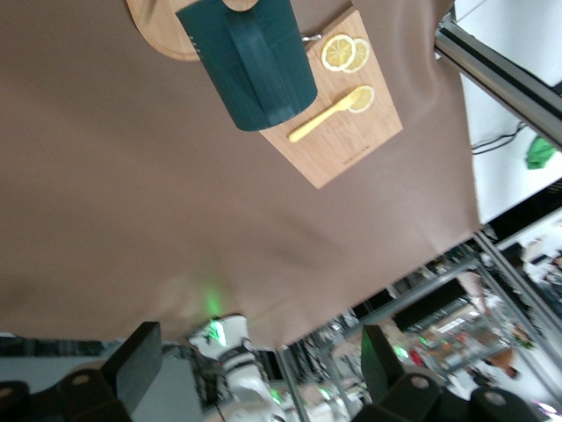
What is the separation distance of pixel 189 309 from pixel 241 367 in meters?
0.277

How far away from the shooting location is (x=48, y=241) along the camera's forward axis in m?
0.646

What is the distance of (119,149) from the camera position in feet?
1.823

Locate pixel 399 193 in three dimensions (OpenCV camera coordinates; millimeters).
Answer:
(348, -63, 1026)

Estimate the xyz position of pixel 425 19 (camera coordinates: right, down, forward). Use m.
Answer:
(0.242, -0.333, 0.577)

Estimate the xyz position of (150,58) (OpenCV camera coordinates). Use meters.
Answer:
(-0.183, -0.215, 0.465)

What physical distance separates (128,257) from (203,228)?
0.587 ft

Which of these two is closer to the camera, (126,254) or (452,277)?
(126,254)

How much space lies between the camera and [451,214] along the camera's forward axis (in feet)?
4.321

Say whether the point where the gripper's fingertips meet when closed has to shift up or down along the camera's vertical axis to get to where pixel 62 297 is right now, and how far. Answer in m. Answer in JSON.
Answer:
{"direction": "down", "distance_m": 0.132}

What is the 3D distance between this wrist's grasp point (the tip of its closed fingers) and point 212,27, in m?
0.190

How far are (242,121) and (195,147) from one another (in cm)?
37.1

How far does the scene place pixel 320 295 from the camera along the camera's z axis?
145.2 centimetres

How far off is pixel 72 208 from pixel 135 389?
588 mm

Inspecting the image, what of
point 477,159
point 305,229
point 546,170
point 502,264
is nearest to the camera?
point 305,229

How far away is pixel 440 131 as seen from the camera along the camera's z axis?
0.855 metres

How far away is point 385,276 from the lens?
1590mm

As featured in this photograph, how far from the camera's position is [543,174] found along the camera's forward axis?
1.358 meters

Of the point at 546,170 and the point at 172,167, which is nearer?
the point at 172,167

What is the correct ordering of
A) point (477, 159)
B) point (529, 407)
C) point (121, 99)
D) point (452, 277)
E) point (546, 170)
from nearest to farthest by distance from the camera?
point (529, 407)
point (121, 99)
point (477, 159)
point (546, 170)
point (452, 277)

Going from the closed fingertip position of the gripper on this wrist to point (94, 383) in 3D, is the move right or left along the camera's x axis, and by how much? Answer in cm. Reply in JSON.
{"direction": "left", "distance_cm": 4.7}

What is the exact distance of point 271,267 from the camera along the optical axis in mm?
1078

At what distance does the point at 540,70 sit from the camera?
0.823 metres

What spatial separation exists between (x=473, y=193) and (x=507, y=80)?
0.816 meters

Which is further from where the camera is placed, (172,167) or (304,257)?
(304,257)

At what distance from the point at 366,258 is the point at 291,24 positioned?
118.1 centimetres

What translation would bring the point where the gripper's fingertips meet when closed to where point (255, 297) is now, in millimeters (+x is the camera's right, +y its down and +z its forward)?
(-88, 230, 1041)
